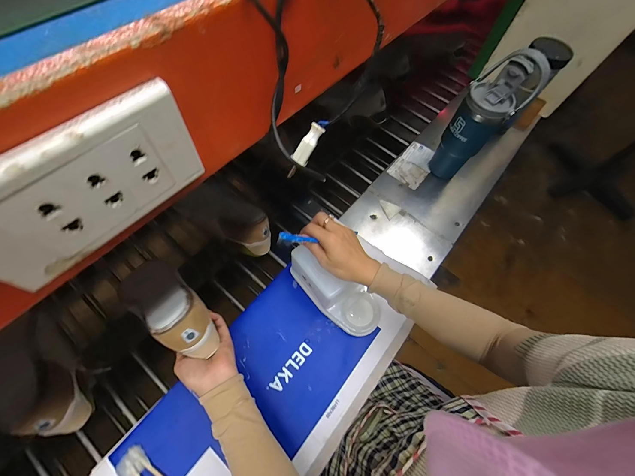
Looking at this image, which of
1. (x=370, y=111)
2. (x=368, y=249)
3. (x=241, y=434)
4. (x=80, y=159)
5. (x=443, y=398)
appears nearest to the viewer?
(x=80, y=159)

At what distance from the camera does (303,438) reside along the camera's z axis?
0.437 metres

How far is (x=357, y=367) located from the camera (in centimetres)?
48.8

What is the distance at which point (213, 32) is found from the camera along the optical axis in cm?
15.2

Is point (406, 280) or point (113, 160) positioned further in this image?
point (406, 280)

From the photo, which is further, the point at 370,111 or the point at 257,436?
the point at 370,111

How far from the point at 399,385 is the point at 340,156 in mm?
617

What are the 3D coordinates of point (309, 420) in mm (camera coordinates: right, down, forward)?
(-14, 296, 450)

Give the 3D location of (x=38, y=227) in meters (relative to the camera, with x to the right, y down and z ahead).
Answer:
(-0.135, -0.005, 0.134)

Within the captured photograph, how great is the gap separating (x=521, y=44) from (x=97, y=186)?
0.935 metres

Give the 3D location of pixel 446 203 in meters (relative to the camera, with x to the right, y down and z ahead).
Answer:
(0.322, -0.087, 0.689)

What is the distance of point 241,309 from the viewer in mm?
575

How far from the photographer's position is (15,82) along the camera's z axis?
0.357 ft

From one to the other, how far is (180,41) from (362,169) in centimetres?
72.4

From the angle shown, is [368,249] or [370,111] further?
[370,111]

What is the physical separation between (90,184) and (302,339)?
436 mm

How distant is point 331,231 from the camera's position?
0.432 m

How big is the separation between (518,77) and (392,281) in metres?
0.454

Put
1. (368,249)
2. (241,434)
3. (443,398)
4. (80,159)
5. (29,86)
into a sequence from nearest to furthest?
(29,86) → (80,159) → (241,434) → (443,398) → (368,249)

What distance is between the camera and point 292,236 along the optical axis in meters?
0.400

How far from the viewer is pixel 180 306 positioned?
0.395m

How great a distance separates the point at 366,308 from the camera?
51.9 cm
